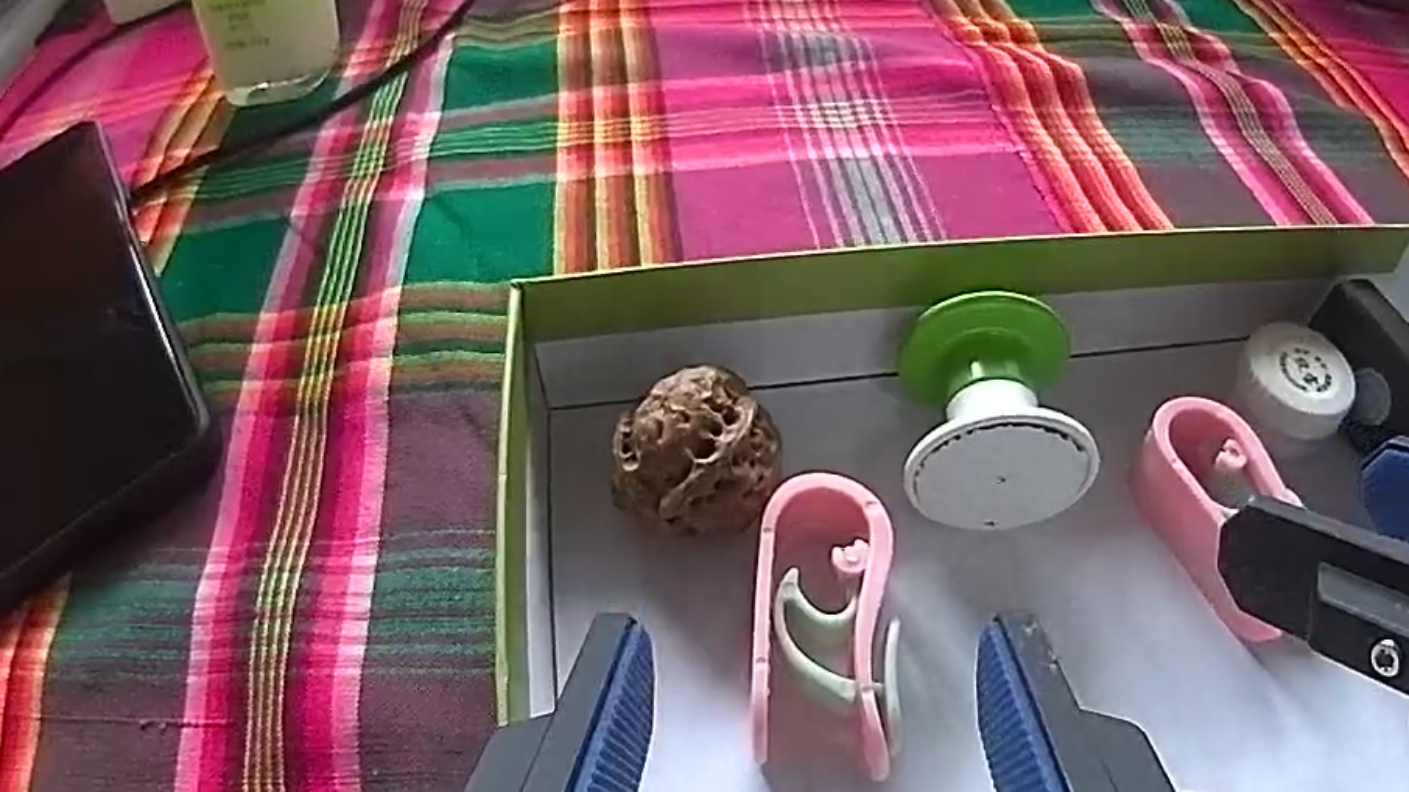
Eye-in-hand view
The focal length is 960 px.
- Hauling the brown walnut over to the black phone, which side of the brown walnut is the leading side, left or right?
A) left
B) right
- A)
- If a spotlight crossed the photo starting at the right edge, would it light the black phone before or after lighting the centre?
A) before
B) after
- B)
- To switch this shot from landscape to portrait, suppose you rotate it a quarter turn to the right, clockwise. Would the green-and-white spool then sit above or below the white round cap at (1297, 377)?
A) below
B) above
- B)
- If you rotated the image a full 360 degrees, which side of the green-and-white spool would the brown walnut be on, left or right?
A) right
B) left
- B)
